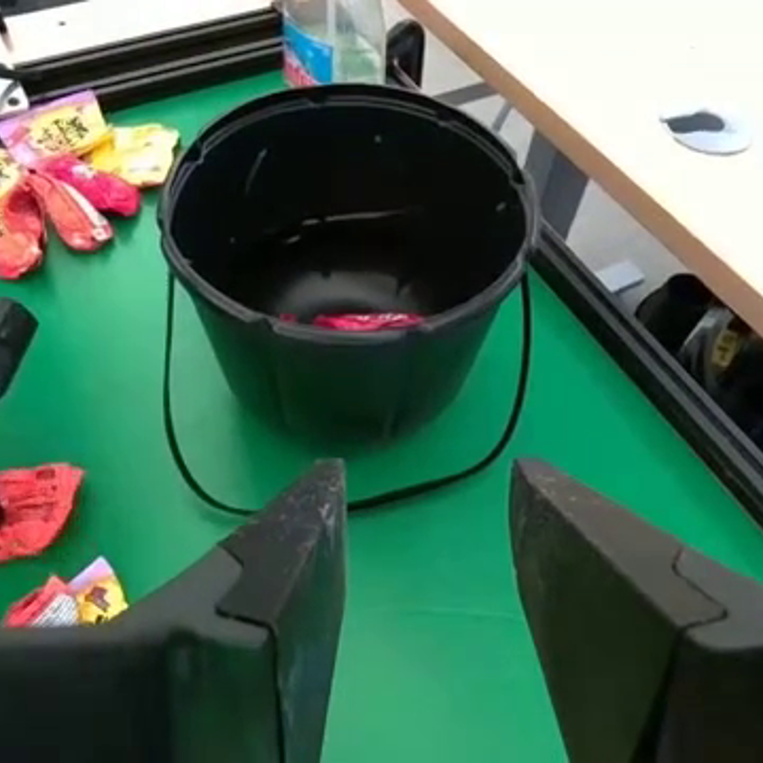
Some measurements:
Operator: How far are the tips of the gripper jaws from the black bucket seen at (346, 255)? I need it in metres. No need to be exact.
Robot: 0.35
